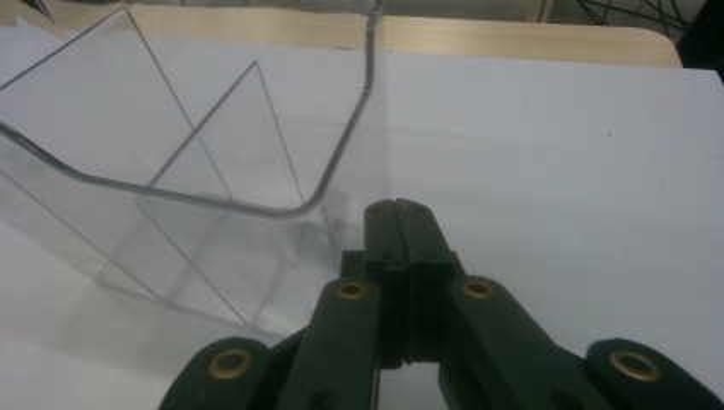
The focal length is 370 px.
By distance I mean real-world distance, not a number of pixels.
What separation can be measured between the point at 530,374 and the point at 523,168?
156 mm

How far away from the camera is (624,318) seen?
136 mm

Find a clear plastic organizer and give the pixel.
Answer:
(195,180)

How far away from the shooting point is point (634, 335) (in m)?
0.132

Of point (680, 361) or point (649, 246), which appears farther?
point (649, 246)

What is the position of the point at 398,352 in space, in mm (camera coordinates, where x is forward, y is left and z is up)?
(78, -8, -31)

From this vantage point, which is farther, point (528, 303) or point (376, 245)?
point (528, 303)

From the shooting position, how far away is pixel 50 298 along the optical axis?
16.4 cm

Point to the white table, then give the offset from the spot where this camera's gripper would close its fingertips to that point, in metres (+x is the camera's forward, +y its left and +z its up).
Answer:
(554, 171), offset (0.072, -0.087, 0.023)

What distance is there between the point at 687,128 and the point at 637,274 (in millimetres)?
103

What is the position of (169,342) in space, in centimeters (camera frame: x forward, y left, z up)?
(14.7, 7.6, -5.5)

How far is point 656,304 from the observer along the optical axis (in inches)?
5.45

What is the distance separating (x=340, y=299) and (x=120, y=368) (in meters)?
0.126

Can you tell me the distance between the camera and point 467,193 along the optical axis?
7.11 inches

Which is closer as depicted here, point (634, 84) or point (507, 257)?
point (507, 257)

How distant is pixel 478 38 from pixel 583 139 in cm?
15.8

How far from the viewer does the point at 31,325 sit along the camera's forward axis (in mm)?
157

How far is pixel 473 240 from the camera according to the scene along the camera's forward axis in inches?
6.44

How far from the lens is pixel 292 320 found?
0.125m
